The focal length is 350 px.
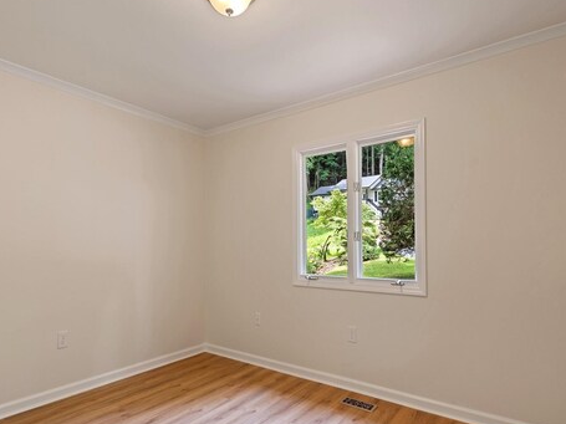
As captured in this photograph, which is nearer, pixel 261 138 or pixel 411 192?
pixel 411 192

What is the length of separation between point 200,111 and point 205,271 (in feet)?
5.60

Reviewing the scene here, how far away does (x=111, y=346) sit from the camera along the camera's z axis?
2.97 metres

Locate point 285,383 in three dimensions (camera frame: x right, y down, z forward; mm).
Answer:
(19, 1499, 2968)

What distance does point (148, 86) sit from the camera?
2.93 metres

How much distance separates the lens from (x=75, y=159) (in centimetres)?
288

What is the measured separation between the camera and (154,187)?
3497mm

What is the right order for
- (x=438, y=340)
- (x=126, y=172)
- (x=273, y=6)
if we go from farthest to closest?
(x=126, y=172) > (x=438, y=340) > (x=273, y=6)

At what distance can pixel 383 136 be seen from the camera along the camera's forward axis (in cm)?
291

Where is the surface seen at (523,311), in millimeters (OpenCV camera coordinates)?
(1500, 631, 2230)

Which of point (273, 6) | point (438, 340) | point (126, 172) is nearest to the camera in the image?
point (273, 6)

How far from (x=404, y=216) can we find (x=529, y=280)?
35.7 inches

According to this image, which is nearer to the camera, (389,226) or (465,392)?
(465,392)

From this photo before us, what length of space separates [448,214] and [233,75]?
188 cm

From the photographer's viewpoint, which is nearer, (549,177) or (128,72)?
(549,177)

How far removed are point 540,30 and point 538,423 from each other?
7.83 feet

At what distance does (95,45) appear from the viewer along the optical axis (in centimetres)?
233

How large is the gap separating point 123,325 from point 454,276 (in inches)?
109

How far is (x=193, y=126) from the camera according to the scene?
154 inches

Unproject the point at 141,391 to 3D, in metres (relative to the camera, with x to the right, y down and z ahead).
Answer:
(-1.17, 1.48, 2.76)

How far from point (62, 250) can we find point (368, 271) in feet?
8.13

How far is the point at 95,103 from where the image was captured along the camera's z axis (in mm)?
3057

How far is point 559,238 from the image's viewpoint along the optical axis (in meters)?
2.17
